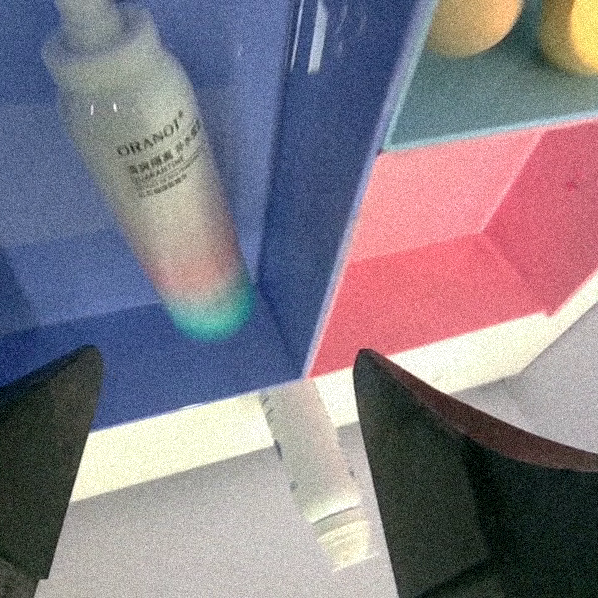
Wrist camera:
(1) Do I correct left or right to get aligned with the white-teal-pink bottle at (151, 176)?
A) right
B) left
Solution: B
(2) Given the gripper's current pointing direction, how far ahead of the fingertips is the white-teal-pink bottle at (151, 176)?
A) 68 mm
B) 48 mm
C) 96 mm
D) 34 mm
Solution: B
